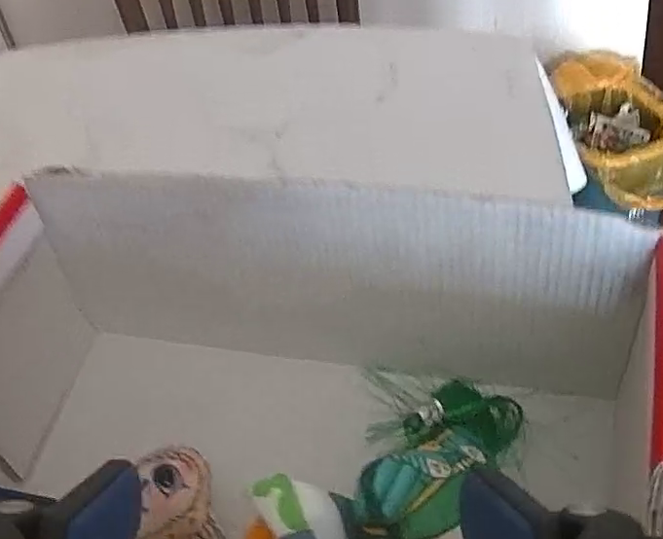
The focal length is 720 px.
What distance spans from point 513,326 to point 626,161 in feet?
3.163

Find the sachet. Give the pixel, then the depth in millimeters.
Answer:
(417,489), 229 millimeters

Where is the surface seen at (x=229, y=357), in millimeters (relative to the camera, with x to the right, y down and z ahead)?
(-51, 44, 358)

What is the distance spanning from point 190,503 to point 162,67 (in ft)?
1.345

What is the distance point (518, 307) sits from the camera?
286mm

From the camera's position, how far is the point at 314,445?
1.045 ft

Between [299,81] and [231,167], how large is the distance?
0.339 ft

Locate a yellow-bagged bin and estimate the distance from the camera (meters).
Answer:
(621, 129), 1.210 meters

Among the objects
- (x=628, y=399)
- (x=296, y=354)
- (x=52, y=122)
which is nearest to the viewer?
(x=628, y=399)

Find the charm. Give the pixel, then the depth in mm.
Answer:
(180, 480), 277 mm

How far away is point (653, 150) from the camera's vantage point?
44.06 inches

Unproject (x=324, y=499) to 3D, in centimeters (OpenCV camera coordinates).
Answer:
(-0.2, 8.2, 25.0)

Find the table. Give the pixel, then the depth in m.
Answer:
(305, 104), 0.506 m

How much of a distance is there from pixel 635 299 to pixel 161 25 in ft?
3.870

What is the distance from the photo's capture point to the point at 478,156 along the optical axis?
443 millimetres

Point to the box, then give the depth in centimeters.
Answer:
(339, 266), 29.9 centimeters

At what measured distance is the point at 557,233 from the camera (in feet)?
0.825

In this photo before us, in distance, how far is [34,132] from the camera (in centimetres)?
53.9

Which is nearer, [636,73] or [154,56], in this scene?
[154,56]

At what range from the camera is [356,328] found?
32.3 cm

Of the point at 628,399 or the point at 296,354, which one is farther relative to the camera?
the point at 296,354

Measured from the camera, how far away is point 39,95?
581 millimetres
